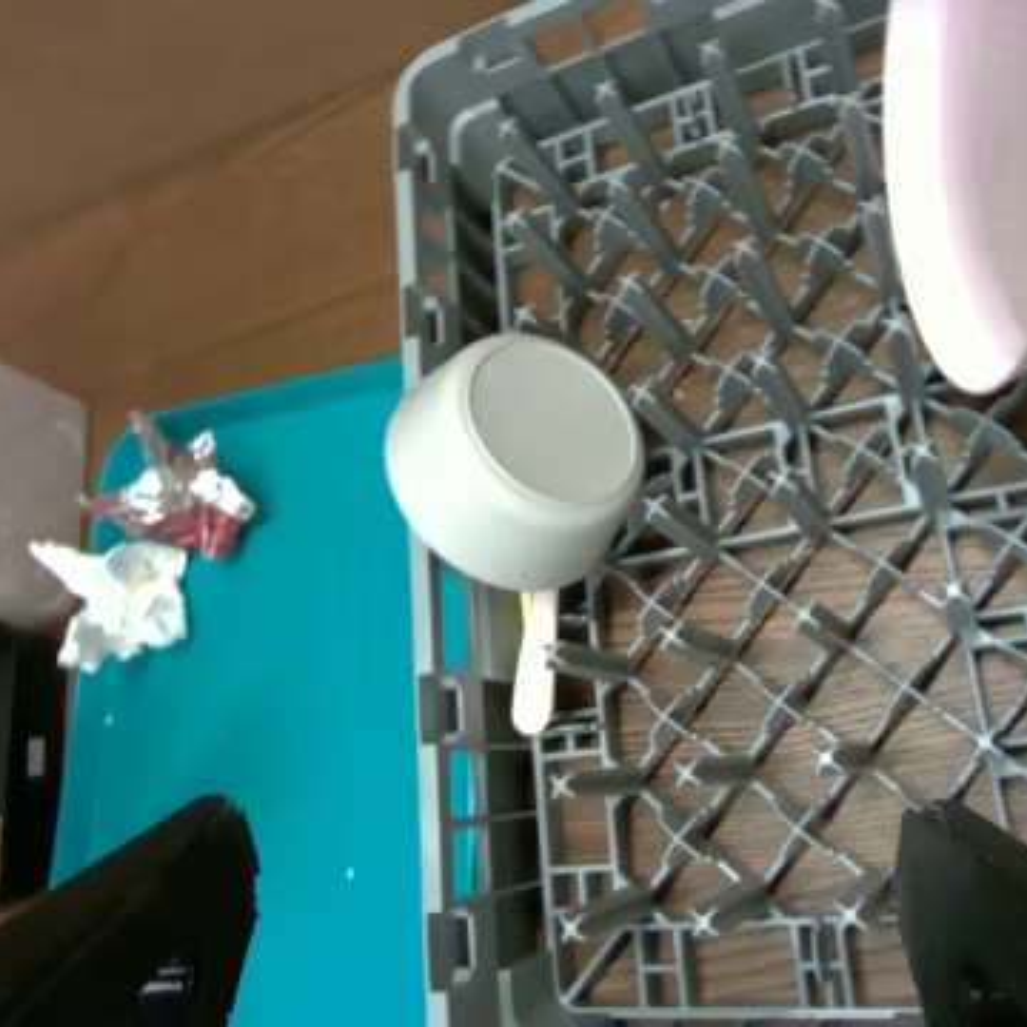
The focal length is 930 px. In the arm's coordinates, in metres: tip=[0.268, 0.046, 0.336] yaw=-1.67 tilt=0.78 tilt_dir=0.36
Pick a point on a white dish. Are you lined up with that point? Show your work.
White dish: at (1002, 67)
Going straight down, the gripper lands at: (888, 773)
Gap right in the image ≈ 0.069 m
Gap up in the image ≈ 0.258 m
Image right, in the arm's axes = (cos(yaw), sin(yaw)) = (cos(-1.67), sin(-1.67)) = (-0.099, -0.995)
Image up, in the arm's axes = (-sin(yaw), cos(yaw)) = (0.995, -0.099)
Move = gap right · image right + gap up · image up = 0.069 · (-0.099, -0.995) + 0.258 · (0.995, -0.099) = (0.250, -0.094) m
New position = tip + move = (0.268, 0.046) + (0.250, -0.094) = (0.518, -0.048) m
Distance to move = √(0.250² + (-0.094)²) = 0.267 m
Lined up (within 0.02 m)? 0.267 ≥ 0.02, so no
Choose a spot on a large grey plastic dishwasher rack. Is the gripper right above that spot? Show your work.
Large grey plastic dishwasher rack: at (902, 552)
Going straight down, the gripper lands at: (888, 773)
Gap right in the image ≈ 0.013 m
Gap up in the image ≈ 0.095 m
Image right, in the arm's axes = (cos(yaw), sin(yaw)) = (cos(-1.67), sin(-1.67)) = (-0.099, -0.995)
Image up, in the arm's axes = (-sin(yaw), cos(yaw)) = (0.995, -0.099)
Move = gap right · image right + gap up · image up = 0.013 · (-0.099, -0.995) + 0.095 · (0.995, -0.099) = (0.093, -0.022) m
New position = tip + move = (0.268, 0.046) + (0.093, -0.022) = (0.361, 0.024) m
Distance to move = √(0.093² + (-0.022)²) = 0.096 m
Lined up (within 0.02 m)? 0.096 ≥ 0.02, so no
